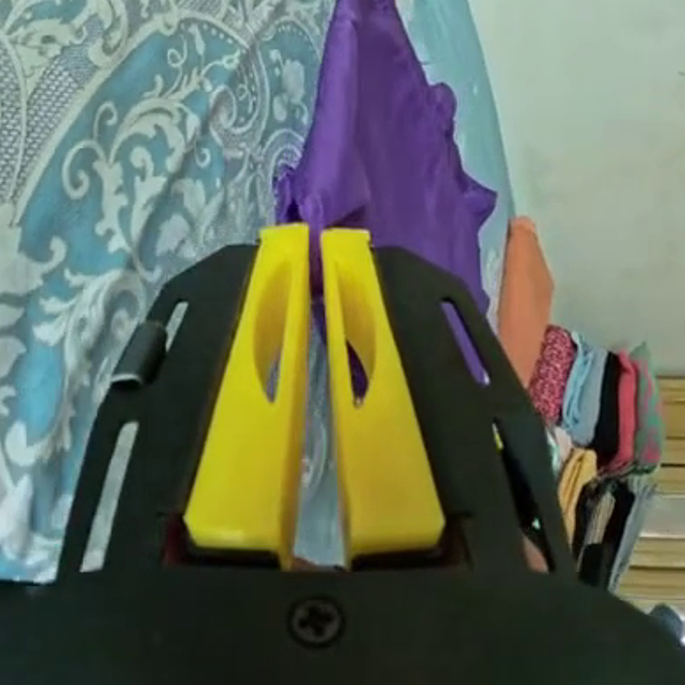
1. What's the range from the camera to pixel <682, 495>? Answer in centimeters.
158.9 cm
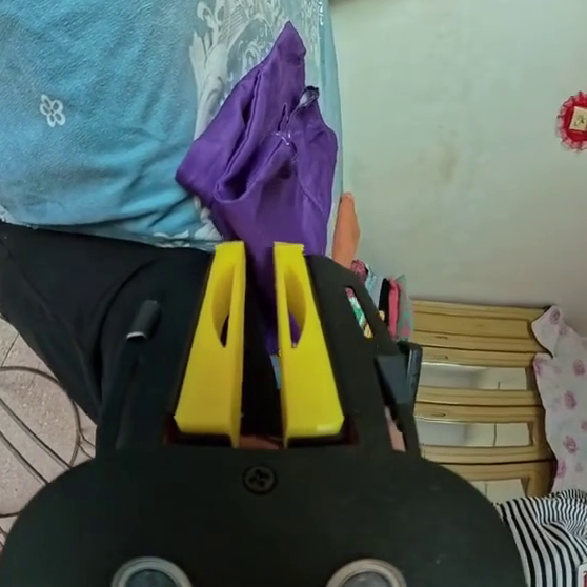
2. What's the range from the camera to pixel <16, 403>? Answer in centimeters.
51.1 cm
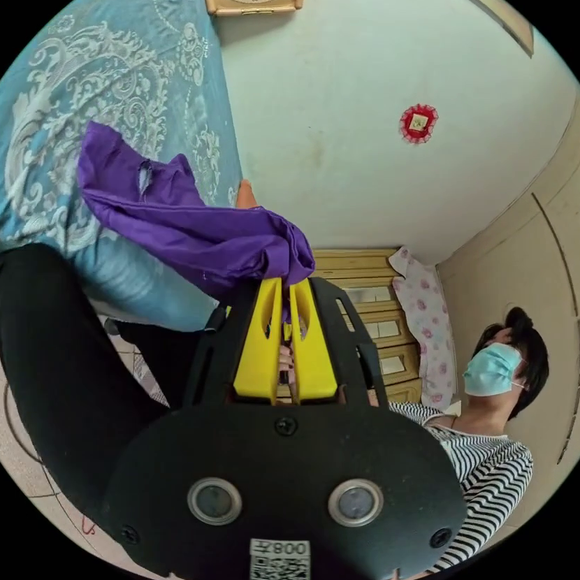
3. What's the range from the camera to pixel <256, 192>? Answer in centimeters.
137.1 cm
